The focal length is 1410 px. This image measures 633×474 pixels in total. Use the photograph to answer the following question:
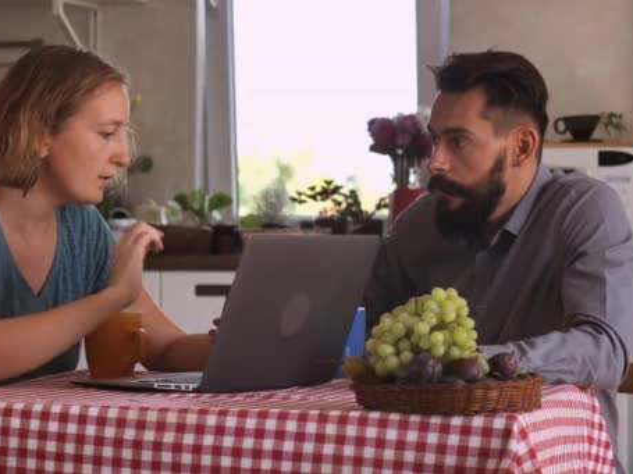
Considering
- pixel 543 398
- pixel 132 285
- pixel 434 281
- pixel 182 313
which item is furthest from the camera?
pixel 182 313

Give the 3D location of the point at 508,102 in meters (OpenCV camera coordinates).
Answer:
(0.31, -0.21, 2.25)

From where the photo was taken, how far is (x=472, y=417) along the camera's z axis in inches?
55.4

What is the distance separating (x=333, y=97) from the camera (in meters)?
4.65

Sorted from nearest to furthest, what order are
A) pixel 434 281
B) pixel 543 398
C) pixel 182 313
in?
pixel 543 398
pixel 434 281
pixel 182 313

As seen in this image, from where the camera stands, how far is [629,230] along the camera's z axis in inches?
84.9

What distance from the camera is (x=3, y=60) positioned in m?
4.73

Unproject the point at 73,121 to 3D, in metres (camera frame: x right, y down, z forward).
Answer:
(-0.37, -0.18, 2.12)

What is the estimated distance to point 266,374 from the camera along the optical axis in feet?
5.79

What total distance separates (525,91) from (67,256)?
2.58 ft

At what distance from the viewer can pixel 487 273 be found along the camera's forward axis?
2251 millimetres

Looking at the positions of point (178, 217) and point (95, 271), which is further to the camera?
point (178, 217)

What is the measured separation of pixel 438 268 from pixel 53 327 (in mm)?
728

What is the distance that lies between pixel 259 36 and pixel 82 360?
1330 millimetres

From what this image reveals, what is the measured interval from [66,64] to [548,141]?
2.30 metres

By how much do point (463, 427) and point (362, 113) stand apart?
10.8 ft

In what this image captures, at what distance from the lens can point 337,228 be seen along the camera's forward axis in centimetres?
427

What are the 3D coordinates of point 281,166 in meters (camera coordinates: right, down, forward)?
(-0.12, -0.24, 4.72)

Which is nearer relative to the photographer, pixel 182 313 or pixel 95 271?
pixel 95 271

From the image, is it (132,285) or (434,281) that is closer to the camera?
(132,285)

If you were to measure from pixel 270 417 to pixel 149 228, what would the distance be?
22.3 inches

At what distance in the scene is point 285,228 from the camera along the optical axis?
174 inches

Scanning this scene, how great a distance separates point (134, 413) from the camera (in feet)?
4.97
